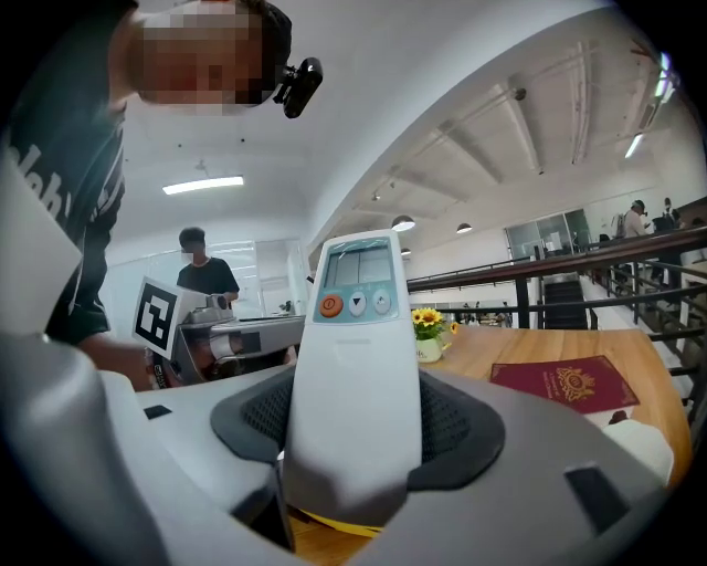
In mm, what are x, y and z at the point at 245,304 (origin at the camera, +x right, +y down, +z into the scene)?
(-2080, 424, 2893)

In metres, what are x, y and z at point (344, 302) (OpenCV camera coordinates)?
(-0.005, 0.011, 0.095)

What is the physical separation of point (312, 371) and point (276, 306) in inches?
158.71

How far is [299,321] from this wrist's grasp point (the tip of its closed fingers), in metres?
0.072

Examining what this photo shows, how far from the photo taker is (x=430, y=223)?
6351 mm

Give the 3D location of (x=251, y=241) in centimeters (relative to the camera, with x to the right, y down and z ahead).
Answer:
(-203.4, -82.1, 298.1)

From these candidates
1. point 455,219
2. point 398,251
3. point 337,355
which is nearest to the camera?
point 337,355

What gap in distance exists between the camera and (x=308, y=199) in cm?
316.5

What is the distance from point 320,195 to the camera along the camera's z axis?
2619 mm

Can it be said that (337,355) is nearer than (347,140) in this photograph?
Yes

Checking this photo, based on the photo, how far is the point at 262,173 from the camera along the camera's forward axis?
2707mm

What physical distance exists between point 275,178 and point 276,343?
12.821 feet

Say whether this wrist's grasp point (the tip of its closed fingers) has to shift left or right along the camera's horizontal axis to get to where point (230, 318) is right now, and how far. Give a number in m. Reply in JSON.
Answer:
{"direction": "left", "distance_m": 0.157}

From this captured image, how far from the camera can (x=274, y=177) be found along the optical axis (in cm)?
291.8

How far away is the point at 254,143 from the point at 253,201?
119.6 centimetres

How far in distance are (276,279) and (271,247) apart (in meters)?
0.725

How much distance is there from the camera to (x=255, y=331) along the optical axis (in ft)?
0.447

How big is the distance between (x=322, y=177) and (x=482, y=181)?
4.959 m

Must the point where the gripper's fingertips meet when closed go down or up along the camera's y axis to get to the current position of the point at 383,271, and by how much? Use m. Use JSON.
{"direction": "up", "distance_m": 0.060}

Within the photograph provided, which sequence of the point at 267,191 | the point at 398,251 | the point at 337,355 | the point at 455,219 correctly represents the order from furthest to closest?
the point at 455,219, the point at 267,191, the point at 398,251, the point at 337,355

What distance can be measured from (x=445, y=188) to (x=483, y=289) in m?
3.969

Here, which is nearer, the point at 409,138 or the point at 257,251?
the point at 409,138

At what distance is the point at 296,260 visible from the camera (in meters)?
3.577

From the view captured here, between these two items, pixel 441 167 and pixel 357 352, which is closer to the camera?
pixel 357 352

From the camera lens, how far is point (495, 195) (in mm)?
4126

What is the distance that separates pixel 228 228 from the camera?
2.739 m

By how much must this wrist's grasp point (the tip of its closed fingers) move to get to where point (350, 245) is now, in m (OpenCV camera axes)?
(0.005, -0.078, 0.006)
